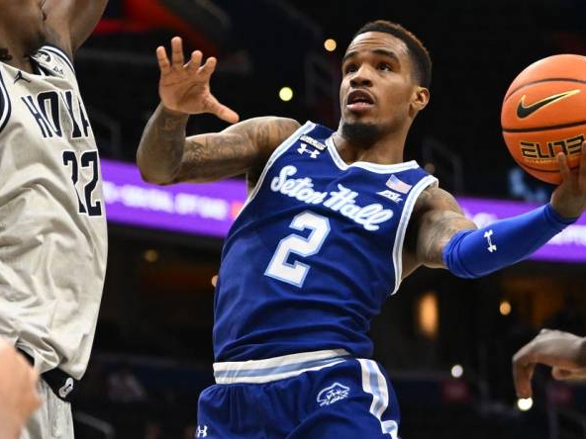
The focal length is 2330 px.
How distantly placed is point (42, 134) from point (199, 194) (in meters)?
19.5

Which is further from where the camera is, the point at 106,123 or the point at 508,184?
the point at 508,184

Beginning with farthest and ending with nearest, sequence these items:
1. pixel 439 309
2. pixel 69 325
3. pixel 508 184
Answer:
pixel 439 309 > pixel 508 184 > pixel 69 325

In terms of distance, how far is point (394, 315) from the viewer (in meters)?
40.2

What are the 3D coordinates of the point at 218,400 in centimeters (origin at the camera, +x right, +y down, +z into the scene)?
(-27, 66, 842)

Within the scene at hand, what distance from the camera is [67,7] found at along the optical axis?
8.48 meters

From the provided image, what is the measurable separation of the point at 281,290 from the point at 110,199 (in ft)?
52.7

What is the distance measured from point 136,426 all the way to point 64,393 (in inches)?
614

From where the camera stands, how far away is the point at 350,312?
848 centimetres

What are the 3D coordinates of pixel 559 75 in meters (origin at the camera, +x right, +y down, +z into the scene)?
(0.92, -0.49, 7.99)

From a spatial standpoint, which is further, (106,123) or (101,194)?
(106,123)

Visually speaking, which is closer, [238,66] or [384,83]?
[384,83]

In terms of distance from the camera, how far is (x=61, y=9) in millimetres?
8425

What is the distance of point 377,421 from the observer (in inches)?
323

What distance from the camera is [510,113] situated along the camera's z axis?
8.12m

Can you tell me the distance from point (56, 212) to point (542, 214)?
180 centimetres

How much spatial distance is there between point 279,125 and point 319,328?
132cm

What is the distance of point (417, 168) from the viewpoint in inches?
363

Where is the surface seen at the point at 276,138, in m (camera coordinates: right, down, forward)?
(-0.07, -0.32, 9.34)

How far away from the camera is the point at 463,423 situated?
1008 inches

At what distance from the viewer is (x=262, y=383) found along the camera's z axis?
27.2ft

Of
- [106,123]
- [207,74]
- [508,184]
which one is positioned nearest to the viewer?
[207,74]

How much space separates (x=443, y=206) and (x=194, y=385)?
21.2 metres
